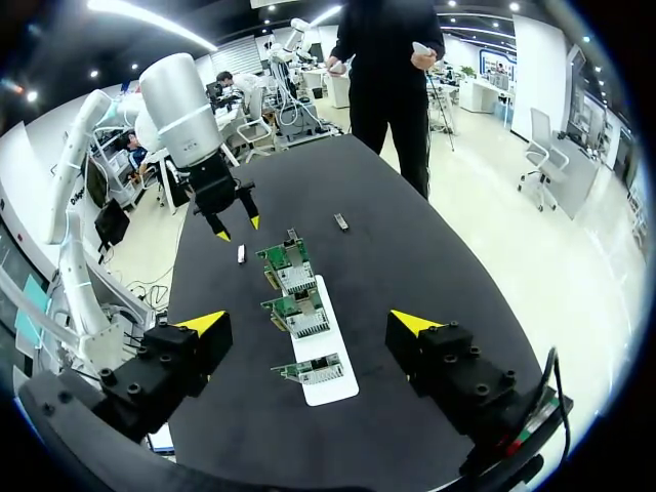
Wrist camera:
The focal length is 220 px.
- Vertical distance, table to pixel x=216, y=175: 8.0 inches.
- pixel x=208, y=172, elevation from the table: 8.4 inches.
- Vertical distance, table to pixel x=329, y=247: 0.0 inches.
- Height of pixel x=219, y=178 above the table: 7.8 inches.
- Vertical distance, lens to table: 13.7 inches.
